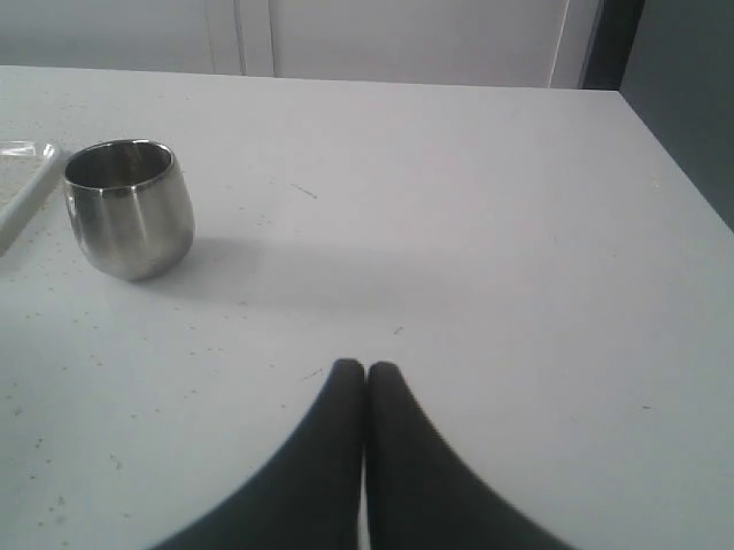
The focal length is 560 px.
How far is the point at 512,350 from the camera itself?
0.36 meters

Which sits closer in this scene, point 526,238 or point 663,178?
point 526,238

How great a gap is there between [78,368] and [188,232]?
0.396 ft

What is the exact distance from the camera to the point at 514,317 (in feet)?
1.28

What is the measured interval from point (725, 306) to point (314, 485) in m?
0.41

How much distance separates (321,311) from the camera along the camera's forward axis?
39.7cm

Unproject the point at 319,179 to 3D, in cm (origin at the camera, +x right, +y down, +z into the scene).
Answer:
(-4.6, -9.3, 54.8)

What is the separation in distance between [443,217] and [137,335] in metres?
0.26

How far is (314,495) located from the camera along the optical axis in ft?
0.23

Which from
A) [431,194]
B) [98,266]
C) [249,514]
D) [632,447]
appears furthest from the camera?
[431,194]

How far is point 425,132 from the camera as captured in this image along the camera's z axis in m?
0.63

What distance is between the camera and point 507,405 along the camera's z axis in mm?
331

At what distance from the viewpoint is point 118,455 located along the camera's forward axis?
0.31 metres

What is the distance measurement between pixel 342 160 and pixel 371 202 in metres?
0.09

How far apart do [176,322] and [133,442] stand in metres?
0.10

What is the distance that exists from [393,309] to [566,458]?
14.7cm

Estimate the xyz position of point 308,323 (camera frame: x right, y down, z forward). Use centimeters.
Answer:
(-4.0, 3.3, 38.7)

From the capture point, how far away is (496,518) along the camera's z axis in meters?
0.07

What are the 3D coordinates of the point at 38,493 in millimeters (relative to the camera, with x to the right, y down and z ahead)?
(-165, 110, 292)

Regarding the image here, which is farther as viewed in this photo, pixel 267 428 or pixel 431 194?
pixel 431 194

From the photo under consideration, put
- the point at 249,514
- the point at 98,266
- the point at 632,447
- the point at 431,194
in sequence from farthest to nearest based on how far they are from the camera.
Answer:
the point at 431,194
the point at 98,266
the point at 632,447
the point at 249,514

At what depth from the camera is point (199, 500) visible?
28.8cm

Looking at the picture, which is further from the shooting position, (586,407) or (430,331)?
(430,331)
